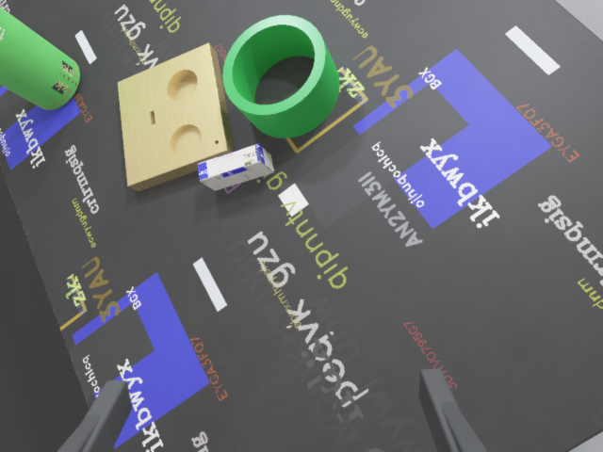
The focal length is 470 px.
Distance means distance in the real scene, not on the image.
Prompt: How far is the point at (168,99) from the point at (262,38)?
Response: 11.6 cm.

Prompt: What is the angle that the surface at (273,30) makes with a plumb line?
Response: 1°.

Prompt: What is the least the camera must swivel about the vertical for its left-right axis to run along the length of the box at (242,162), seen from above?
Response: 11°.

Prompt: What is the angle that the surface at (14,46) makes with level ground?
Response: 90°.

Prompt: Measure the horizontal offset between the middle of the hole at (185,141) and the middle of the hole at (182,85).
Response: 6.2 cm.

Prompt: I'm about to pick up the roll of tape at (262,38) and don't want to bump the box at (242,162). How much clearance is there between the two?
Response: 1.8 cm.

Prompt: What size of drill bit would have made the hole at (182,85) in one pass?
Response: 3.5 cm.

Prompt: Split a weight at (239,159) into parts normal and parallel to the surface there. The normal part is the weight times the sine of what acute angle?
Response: 90°.

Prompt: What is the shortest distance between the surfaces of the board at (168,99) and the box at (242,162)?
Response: 1.0 cm.

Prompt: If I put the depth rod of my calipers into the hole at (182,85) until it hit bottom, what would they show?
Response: 1.3 cm.

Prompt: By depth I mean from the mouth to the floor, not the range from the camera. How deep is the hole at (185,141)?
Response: 0.6 cm.

